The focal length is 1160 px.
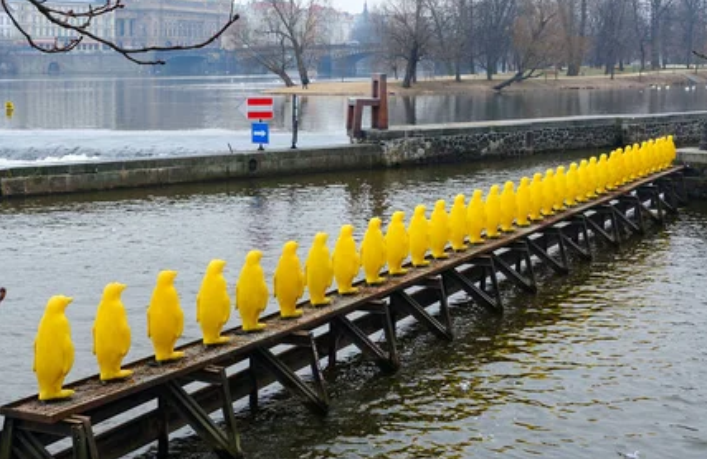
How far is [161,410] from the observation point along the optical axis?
11763 mm

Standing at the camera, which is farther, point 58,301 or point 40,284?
point 40,284

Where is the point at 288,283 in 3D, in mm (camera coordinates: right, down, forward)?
(-780, 641, 13818)

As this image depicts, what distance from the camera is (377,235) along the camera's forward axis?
1605 cm

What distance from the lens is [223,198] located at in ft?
102

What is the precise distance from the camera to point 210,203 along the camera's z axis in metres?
30.1

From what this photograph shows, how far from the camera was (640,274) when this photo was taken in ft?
72.5

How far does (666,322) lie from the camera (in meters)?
18.0

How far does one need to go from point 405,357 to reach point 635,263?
8.78 metres

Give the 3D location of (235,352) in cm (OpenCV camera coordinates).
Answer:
(-127, 132, 1238)

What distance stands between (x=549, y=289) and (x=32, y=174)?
51.0ft

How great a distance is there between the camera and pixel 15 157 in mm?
40980

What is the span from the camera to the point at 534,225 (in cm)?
2175

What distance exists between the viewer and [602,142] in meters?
46.2

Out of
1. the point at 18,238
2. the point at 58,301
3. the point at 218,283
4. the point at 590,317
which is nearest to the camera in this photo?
the point at 58,301

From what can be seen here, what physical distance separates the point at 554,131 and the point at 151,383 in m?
35.7

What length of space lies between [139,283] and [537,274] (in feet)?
24.9

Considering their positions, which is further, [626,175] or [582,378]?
[626,175]

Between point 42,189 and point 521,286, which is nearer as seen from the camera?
point 521,286

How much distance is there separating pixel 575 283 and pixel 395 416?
8716 mm

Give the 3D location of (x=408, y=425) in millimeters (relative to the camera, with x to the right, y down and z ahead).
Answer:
(633, 2239, 13228)

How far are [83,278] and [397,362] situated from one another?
289 inches

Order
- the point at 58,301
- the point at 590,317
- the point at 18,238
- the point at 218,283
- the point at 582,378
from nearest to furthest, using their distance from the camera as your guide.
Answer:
the point at 58,301 < the point at 218,283 < the point at 582,378 < the point at 590,317 < the point at 18,238
